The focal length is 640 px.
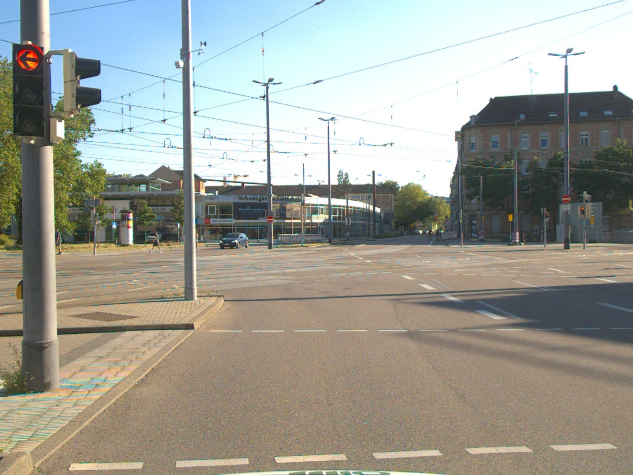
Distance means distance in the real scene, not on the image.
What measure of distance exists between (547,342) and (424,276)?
1258 centimetres

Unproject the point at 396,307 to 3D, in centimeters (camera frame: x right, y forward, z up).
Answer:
(173, 1385, -145)

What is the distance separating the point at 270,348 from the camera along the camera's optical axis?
28.6 ft

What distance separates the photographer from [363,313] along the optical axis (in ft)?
41.4

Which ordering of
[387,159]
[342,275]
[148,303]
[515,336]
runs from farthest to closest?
[387,159] → [342,275] → [148,303] → [515,336]

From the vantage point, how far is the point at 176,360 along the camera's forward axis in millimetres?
7783

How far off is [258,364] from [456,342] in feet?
10.8

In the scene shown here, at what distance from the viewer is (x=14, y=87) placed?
5.75 m

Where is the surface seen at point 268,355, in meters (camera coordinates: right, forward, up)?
(-0.62, 8.20, -1.45)

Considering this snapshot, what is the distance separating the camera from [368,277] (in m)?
21.4

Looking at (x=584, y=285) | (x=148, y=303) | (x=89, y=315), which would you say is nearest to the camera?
(x=89, y=315)

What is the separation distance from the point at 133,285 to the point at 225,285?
2.90m

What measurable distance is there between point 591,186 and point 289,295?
237ft

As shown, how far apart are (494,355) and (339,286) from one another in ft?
33.2

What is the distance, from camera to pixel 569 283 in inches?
800

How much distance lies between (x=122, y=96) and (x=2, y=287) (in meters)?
9.82

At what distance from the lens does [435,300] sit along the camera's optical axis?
15362 millimetres

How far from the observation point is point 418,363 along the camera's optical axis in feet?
25.4

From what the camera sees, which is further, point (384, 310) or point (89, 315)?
point (384, 310)

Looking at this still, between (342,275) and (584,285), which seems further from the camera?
(342,275)

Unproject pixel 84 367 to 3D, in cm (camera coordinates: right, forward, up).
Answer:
(-262, 719, -141)

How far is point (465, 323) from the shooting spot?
455 inches

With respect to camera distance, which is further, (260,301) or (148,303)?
(260,301)
